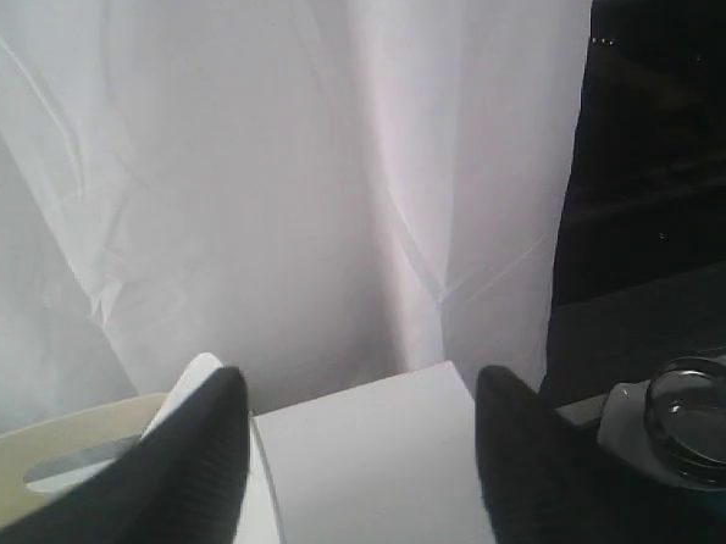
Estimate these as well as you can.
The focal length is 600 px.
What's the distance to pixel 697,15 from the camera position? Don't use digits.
one thousand two hundred eighty-eight millimetres
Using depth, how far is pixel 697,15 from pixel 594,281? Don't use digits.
six hundred sixty-eight millimetres
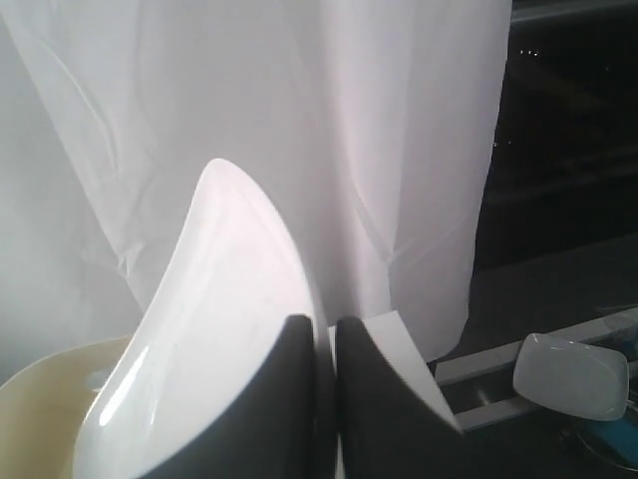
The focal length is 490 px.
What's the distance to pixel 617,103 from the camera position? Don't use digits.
one thousand four hundred ninety-two millimetres
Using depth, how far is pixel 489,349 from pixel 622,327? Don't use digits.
three hundred thirty-seven millimetres
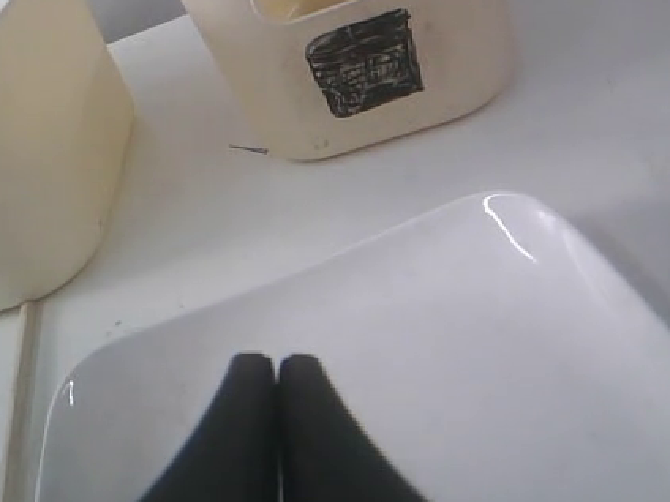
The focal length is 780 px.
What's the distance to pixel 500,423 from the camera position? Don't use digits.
two hundred ninety-eight millimetres
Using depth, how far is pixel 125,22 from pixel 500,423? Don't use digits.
six hundred seven millimetres
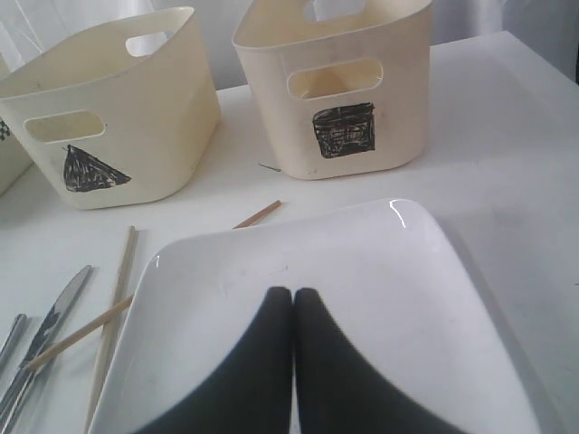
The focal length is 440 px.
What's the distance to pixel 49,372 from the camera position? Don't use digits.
three hundred thirteen millimetres
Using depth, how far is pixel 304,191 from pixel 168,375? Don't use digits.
one hundred ninety-seven millimetres
